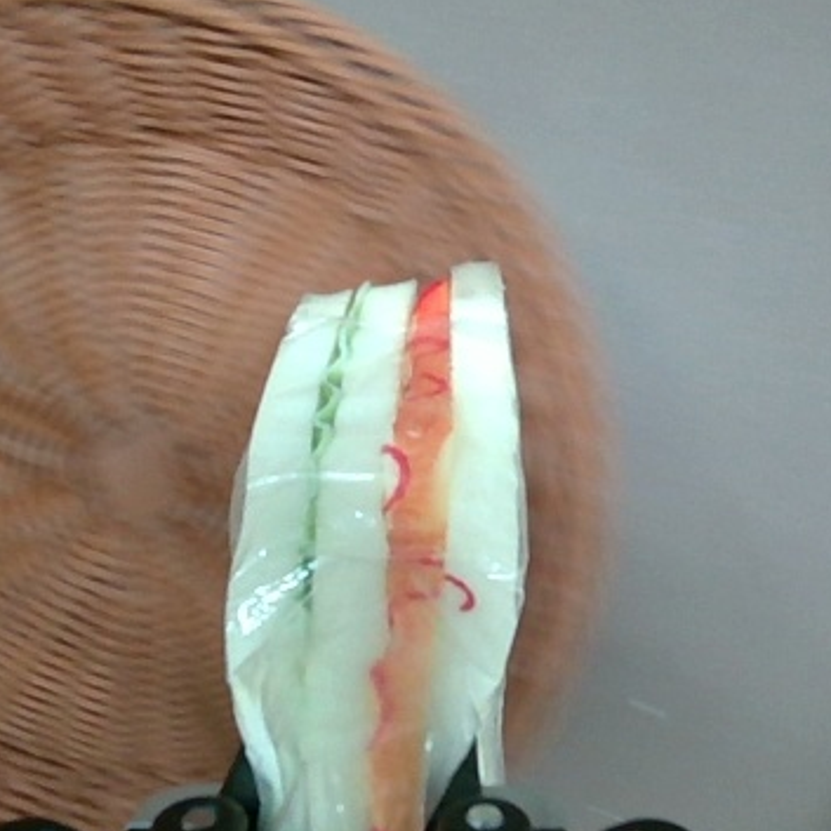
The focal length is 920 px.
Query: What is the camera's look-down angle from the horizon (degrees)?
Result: around 86 degrees
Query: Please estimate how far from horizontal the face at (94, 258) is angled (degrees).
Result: around 3 degrees
